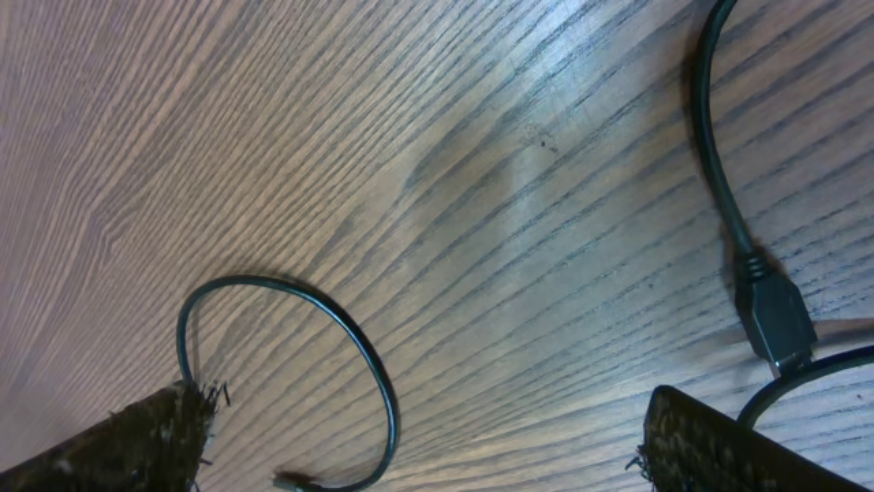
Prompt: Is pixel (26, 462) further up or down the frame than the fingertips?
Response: In the frame, pixel (26, 462) appears further down.

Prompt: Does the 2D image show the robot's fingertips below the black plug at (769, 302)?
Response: Yes.

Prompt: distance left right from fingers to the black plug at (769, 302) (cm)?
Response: 10.1cm right, more or less.

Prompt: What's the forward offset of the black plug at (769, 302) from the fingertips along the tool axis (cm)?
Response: I'd say 4.2cm.

